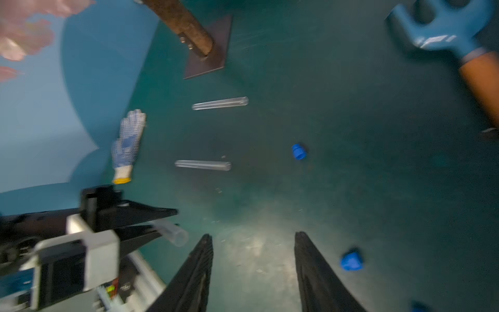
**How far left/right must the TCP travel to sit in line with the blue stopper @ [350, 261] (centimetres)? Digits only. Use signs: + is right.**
11.8

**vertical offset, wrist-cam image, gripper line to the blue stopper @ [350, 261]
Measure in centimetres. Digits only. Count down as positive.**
11.8

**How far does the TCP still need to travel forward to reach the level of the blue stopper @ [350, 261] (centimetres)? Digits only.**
6.6

